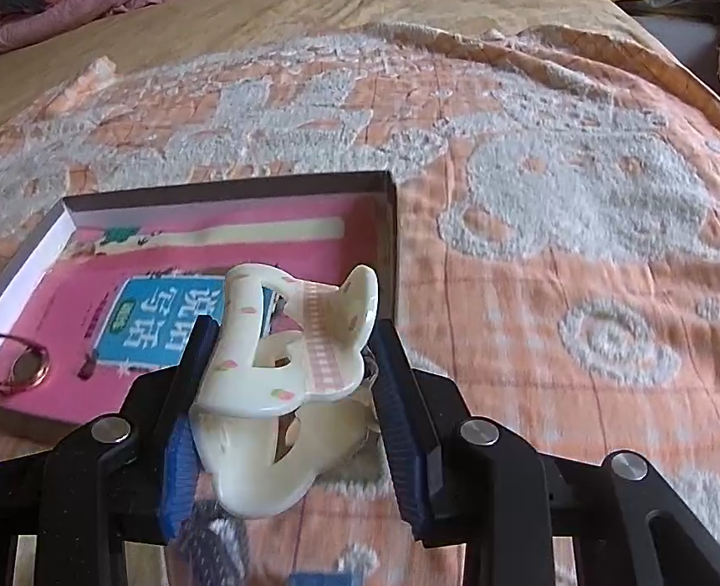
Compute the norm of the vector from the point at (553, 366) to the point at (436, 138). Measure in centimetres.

27.4 cm.

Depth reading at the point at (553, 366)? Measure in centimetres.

27.4 cm.

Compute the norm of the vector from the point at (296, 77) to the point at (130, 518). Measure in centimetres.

64.9 cm.

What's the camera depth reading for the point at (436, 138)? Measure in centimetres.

47.0 cm.

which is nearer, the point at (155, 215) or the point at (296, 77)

The point at (155, 215).

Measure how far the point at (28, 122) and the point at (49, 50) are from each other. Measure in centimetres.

65.7 cm.

